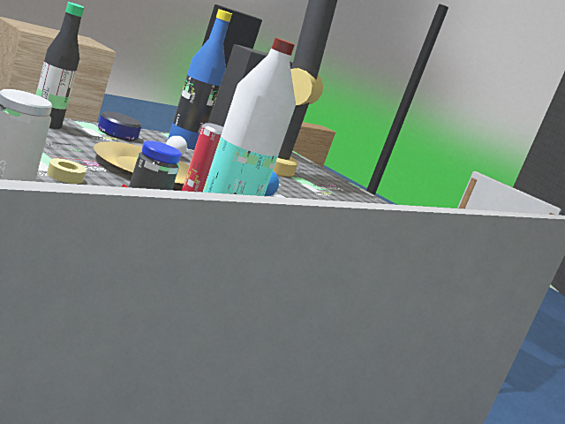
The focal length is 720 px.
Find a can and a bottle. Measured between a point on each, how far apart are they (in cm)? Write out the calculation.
Can: at (119, 125), depth ≈ 145.4 cm
Bottle: at (255, 126), depth ≈ 100.7 cm
Offset across the image ≈ 29.4 cm
Depth offset = 145.4 − 100.7 = 44.7 cm
Straight-line distance = √(offset across the image² + depth offset²) = √(29.4² + 44.7²) = 53.5 cm
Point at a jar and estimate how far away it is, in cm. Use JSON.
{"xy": [22, 133], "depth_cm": 95.7}
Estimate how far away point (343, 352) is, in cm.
103.5
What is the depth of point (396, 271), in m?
1.039
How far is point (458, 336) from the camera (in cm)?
129.1
